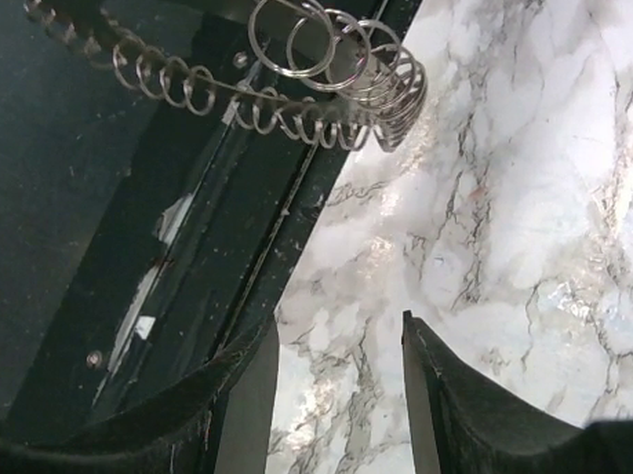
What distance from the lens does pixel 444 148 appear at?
35.5 centimetres

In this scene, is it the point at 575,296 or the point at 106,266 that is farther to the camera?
the point at 106,266

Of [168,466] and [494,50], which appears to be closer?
[168,466]

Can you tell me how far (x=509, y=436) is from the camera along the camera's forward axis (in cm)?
6.8

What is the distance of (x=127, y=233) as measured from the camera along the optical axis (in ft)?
1.33

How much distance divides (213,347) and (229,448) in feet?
0.93

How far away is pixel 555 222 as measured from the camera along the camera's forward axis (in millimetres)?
324

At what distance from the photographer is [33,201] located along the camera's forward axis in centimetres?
43.6

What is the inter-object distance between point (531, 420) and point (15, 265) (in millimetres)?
436

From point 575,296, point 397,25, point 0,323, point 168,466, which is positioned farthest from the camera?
point 0,323

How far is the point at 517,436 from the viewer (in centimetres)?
6.8

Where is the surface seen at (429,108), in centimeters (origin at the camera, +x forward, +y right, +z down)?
(36.5, 7.7, -8.7)

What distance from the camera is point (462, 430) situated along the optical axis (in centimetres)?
7.3

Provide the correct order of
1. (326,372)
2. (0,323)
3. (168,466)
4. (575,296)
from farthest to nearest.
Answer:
1. (0,323)
2. (326,372)
3. (575,296)
4. (168,466)

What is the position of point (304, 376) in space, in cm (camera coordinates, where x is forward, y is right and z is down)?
(34.6, -0.8, 9.0)

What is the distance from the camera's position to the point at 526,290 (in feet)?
1.05

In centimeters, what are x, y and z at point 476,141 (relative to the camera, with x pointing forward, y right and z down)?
(35.0, 10.5, -6.3)

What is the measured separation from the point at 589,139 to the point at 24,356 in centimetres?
41.9

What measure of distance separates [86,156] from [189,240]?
115 mm

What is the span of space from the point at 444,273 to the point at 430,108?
0.11m

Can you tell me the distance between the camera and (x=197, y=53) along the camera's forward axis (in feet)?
1.39

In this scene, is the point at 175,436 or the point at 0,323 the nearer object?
the point at 175,436

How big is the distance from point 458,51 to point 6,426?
0.41 m
